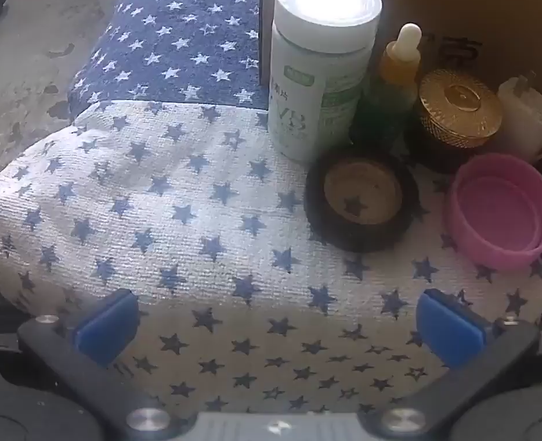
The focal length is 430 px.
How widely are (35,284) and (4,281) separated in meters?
0.025

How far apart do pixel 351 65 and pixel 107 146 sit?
0.472 feet

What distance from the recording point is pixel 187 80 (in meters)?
0.298

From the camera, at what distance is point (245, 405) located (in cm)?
24.1

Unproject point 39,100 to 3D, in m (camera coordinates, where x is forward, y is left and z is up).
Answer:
(1.025, 0.625, 0.314)

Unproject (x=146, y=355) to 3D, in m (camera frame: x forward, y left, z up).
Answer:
(0.210, 0.063, -0.070)

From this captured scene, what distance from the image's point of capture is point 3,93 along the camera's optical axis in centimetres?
103.9

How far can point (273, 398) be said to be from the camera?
9.35 inches

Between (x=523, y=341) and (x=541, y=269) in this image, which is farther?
(x=541, y=269)

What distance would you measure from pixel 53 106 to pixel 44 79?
0.136 meters

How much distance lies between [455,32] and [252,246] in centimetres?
20.5

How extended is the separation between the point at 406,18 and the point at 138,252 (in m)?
0.220

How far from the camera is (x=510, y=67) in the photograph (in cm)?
28.3

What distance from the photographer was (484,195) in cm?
23.3

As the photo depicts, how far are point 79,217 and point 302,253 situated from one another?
0.108 m

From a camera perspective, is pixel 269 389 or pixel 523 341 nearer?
pixel 523 341

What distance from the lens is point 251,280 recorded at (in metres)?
0.195

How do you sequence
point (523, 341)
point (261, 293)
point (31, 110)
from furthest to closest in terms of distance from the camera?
point (31, 110), point (261, 293), point (523, 341)

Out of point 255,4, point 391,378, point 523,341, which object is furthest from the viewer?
point 255,4

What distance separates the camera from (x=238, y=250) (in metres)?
0.201

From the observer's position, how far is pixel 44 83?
1.060m

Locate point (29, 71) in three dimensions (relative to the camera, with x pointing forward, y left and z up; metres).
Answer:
(1.088, 0.716, 0.426)
